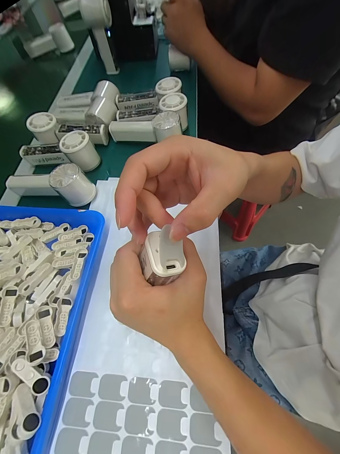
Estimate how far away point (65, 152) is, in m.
0.364
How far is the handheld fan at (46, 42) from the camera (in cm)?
64.2
